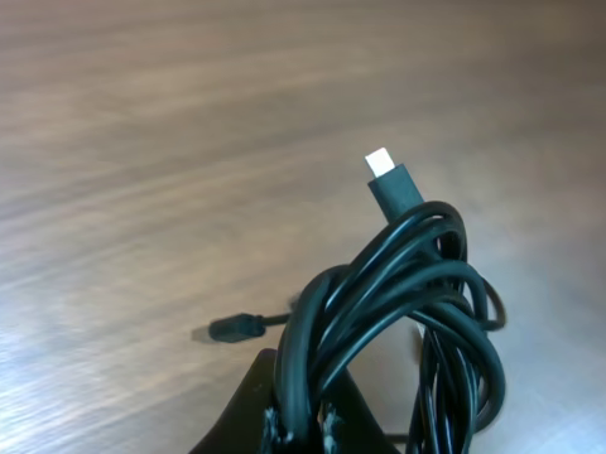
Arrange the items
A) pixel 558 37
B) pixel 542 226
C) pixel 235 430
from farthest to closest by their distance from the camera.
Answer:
pixel 558 37 > pixel 542 226 > pixel 235 430

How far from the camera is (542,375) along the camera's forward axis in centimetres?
33.4

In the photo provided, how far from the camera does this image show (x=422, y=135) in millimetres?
380

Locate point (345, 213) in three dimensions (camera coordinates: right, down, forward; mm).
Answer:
(35, -11, 337)

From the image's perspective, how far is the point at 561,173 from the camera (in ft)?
1.331

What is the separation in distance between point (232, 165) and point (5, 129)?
16.6 cm

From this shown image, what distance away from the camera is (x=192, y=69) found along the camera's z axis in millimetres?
346

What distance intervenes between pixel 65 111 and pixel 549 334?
1.422ft

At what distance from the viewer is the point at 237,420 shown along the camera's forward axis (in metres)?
0.063

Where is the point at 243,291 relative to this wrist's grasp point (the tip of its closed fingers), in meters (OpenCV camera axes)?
(-0.043, 0.013, 0.204)

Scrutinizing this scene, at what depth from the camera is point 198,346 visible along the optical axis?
281mm

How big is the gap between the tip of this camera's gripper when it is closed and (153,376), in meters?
0.210

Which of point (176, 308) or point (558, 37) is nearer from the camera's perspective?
point (176, 308)

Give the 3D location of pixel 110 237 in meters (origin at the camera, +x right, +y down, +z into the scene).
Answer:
(-0.137, 0.008, 0.290)

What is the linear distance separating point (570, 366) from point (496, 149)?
0.204 meters

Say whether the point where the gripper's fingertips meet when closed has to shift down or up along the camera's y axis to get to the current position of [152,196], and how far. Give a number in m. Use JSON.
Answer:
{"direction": "up", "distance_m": 0.057}

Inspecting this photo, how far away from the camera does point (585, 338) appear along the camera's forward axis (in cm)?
35.4

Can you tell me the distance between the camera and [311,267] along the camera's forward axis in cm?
31.6

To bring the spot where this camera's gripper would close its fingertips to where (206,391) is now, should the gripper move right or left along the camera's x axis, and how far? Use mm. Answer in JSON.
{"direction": "left", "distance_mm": 64}

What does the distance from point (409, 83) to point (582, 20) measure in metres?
0.273

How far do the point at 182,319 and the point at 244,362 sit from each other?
0.052 metres

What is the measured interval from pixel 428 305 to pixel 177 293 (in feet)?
0.726

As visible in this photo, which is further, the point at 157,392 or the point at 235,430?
the point at 157,392

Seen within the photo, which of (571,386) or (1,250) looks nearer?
(1,250)

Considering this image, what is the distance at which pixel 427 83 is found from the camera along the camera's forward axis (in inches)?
15.78

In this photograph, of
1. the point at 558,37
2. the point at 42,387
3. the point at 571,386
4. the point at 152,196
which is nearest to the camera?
the point at 42,387

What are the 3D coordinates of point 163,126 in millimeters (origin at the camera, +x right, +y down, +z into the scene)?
(-111, -80, 324)
